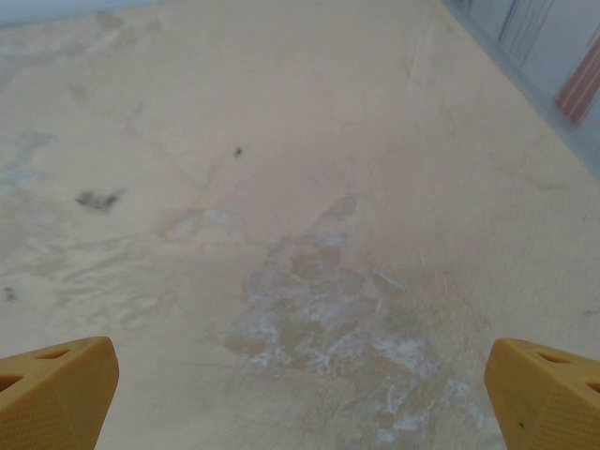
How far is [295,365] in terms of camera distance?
180 millimetres

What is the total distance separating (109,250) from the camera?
224 mm

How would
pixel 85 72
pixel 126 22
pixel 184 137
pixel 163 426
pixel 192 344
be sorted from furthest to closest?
pixel 126 22, pixel 85 72, pixel 184 137, pixel 192 344, pixel 163 426

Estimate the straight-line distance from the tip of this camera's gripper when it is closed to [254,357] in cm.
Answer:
9.8

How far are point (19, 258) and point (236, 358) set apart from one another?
154 millimetres

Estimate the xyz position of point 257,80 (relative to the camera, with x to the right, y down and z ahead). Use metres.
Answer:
(-0.034, -0.120, 0.309)

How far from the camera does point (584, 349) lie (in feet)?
0.575

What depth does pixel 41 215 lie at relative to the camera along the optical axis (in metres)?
0.243

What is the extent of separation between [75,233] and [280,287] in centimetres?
13.8

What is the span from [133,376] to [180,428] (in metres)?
0.036

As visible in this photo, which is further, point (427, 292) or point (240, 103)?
point (240, 103)

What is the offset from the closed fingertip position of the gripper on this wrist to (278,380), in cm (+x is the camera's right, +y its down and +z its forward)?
(-1.0, 4.2, 8.3)

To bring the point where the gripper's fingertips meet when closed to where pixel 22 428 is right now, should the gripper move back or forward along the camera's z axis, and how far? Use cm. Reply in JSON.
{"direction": "back", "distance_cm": 2.8}

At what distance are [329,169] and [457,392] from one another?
0.488 ft

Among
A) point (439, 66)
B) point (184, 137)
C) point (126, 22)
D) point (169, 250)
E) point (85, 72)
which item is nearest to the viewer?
point (169, 250)

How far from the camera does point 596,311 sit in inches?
7.27

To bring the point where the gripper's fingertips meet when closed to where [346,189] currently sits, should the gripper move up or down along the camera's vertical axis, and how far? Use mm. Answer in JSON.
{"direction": "up", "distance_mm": 55}

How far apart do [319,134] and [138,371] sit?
18.8cm

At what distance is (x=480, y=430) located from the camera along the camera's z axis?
16.0 cm

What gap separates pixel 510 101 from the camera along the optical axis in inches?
10.83

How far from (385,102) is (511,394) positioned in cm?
23.9

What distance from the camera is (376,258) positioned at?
8.25 inches

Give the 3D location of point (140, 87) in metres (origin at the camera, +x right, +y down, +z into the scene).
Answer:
(-0.135, -0.116, 0.314)

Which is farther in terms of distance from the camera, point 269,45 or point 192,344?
point 269,45

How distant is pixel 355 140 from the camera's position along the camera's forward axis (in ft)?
0.860

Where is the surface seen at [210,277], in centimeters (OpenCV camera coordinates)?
(-5.0, 3.1, 20.9)
